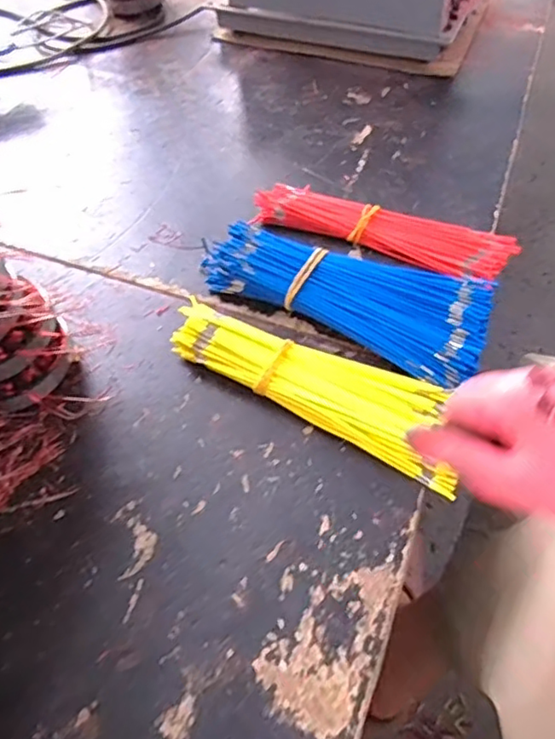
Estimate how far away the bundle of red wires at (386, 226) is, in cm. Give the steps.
Opposite edges: (254, 200), (509, 262)
Physical size ≈ 24.9 cm
Size in pixels = √((509 - 254)² + (262 - 200)²) = 262 px
Focal length ≈ 610 px
Distance = focal length · physical size / size in pixels = 610 · 24.9 / 262 = 58.0 cm
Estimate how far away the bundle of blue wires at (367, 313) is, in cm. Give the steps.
Opposite edges: (201, 270), (486, 340)
Physical size ≈ 25.1 cm
Size in pixels = √((486 - 201)² + (340 - 270)²) = 293 px
Distance = focal length · physical size / size in pixels = 610 · 25.1 / 293 = 52.3 cm
